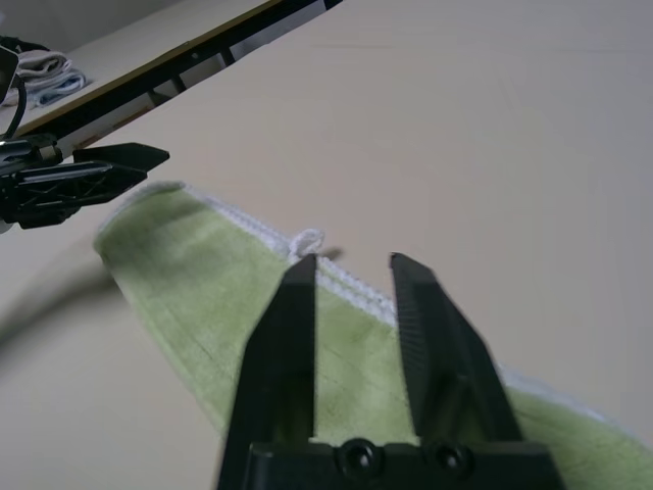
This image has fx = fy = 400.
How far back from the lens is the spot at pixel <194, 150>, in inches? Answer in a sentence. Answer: The estimated depth of the spot at pixel <194, 150> from the camera is 19.1 in.
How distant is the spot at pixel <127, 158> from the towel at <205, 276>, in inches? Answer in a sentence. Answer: The direct distance between the towel at <205, 276> and the spot at pixel <127, 158> works out to 4.8 in.
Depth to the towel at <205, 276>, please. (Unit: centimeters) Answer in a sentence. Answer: Looking through the camera, the towel at <205, 276> is about 31.6 cm away.
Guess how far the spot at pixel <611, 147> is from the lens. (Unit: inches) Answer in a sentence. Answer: The spot at pixel <611, 147> lies at roughly 11.6 in from the camera.
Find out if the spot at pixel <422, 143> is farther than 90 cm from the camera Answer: no
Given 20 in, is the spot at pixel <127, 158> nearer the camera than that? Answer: yes
